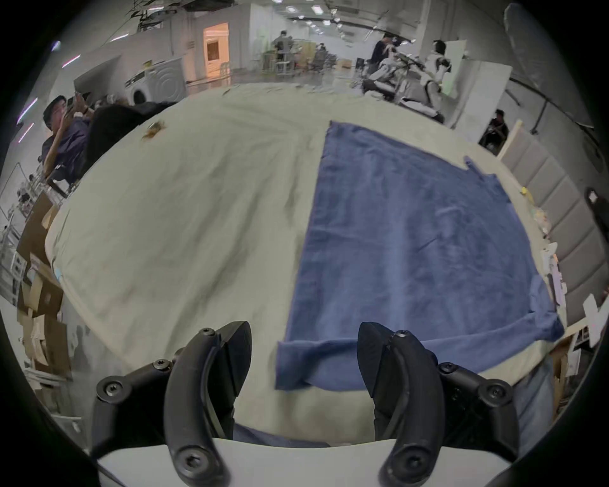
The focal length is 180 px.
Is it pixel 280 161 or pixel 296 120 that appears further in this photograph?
pixel 296 120

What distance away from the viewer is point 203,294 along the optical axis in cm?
14.5

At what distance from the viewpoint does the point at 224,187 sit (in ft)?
0.721

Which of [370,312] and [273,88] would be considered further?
[273,88]

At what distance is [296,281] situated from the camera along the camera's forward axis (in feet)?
0.523

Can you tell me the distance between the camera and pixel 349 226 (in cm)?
19.7

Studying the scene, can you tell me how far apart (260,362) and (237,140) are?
0.353 metres

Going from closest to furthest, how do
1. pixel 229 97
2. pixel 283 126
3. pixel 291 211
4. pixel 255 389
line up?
pixel 255 389 < pixel 291 211 < pixel 283 126 < pixel 229 97

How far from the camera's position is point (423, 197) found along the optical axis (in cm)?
24.4

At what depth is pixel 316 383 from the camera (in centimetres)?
11.4

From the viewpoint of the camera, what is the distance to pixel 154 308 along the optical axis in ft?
0.424

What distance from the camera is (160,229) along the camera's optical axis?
178 millimetres

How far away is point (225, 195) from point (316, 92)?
0.699m

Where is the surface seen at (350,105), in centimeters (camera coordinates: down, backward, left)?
(-48.9, -50.1, -16.2)

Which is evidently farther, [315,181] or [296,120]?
[296,120]

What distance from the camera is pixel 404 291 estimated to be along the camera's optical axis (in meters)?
0.158

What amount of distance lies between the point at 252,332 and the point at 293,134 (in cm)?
34.1

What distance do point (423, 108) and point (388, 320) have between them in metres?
3.103

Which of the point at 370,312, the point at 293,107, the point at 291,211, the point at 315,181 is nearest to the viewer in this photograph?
the point at 370,312

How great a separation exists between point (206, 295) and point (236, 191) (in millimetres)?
135

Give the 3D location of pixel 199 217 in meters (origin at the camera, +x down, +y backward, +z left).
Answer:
(-0.033, -0.191, 0.126)

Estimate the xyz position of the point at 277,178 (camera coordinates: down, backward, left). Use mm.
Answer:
(-90, -234, 37)

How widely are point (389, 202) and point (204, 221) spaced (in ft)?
0.777
